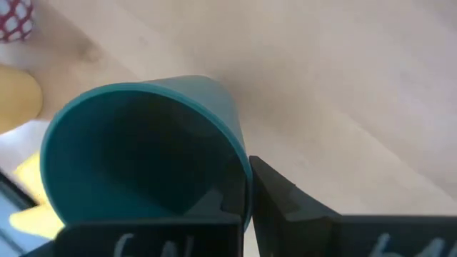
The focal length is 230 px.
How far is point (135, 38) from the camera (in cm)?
22.7
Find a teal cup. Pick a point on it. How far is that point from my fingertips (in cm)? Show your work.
Where the fingertips would meet: pixel (251, 167), depth ≈ 10.9 cm
Teal cup: pixel (143, 143), depth ≈ 15.4 cm
Forward = object depth - fingertip depth = 15.4 - 10.9 = 4.5 cm
Right of the fingertips ≈ -6.7 cm
Down from the fingertips ≈ -0.9 cm
Straight-line distance = √(forward² + right² + down²) = √(4.5² + (-6.7)² + (-0.9)²) = 8.1 cm
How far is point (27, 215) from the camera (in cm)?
27.2
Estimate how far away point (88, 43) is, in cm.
24.0
